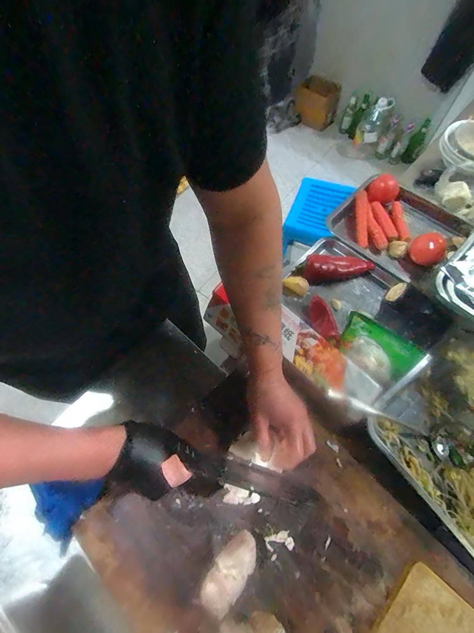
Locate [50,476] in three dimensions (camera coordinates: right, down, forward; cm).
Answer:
(-19.5, 16.7, 30.5)

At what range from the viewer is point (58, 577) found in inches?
18.03

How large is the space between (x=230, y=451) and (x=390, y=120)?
1.975m

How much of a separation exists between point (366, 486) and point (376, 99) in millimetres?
1920

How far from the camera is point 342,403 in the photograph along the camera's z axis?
0.489m

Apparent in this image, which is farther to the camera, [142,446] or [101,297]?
[101,297]

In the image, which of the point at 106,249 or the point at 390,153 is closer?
the point at 106,249

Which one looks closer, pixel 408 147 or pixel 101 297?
pixel 101 297

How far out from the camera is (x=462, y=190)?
726 mm

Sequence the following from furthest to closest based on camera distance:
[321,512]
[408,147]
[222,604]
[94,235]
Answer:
[408,147], [94,235], [321,512], [222,604]

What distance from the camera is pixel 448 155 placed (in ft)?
2.643

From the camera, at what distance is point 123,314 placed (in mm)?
586

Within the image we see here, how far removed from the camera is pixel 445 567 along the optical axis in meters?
0.413

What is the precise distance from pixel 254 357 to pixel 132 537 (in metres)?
0.336

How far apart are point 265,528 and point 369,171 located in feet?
6.889

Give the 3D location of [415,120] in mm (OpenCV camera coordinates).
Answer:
(978, -1072, 1592)

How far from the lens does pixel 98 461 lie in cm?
32.6

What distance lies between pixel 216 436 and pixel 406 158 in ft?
6.482

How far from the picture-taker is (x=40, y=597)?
43.6cm

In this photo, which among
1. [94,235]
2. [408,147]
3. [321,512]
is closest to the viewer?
[321,512]

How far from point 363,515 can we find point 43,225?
705mm

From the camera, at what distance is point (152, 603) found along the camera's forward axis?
0.410 m

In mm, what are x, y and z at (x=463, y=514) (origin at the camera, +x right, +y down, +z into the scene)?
(353, 308, 453)
